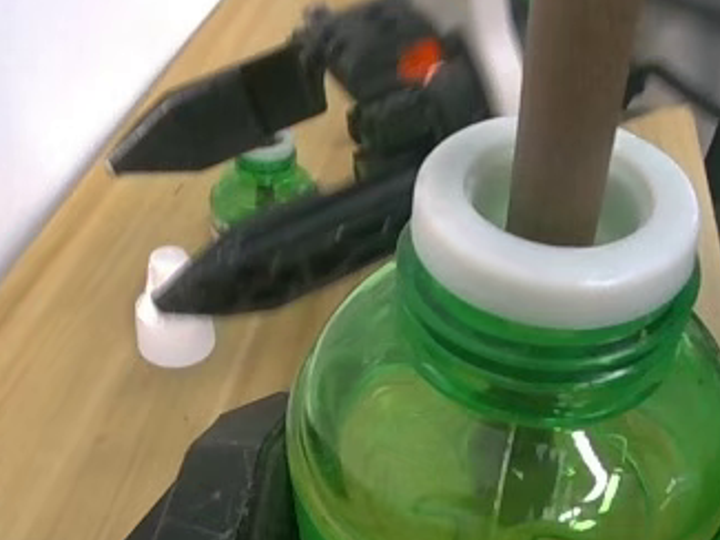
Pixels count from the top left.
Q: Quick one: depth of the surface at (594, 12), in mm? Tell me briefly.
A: About 59mm.
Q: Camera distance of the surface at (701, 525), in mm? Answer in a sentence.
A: I'd estimate 71mm.
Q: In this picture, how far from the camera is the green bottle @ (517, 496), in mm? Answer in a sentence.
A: I'd say 68mm.
